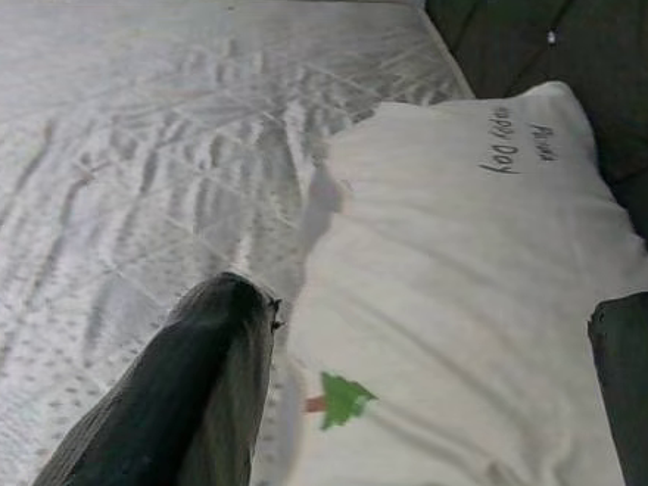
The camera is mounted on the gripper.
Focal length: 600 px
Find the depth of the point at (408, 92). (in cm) 106.3 centimetres
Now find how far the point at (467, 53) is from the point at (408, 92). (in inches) 5.7 inches
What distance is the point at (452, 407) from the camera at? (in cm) 35.1 centimetres
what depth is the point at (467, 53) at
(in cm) 110.2 centimetres
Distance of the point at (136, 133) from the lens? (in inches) 36.0 inches
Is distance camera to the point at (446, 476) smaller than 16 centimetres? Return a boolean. false
